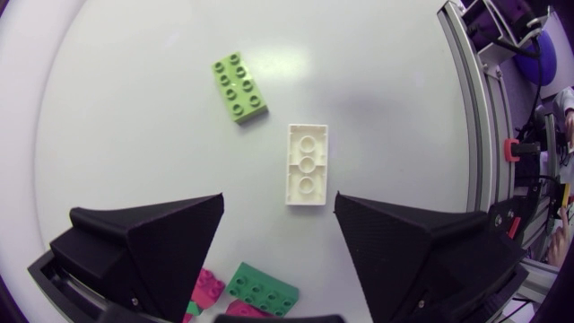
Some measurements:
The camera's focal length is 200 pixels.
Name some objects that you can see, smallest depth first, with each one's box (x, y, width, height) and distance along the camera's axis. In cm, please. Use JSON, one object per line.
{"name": "light green toy brick", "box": [186, 301, 17, 15], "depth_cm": 13.9}
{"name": "pink toy brick", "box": [191, 269, 34, 41], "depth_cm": 14.6}
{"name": "pink toy brick", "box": [225, 300, 49, 18], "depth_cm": 14.8}
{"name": "light green toy brick", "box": [225, 263, 74, 54], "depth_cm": 15.0}
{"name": "white toy brick", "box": [285, 124, 43, 81], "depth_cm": 15.9}
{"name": "light green toy brick", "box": [212, 52, 55, 72], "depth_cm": 16.9}

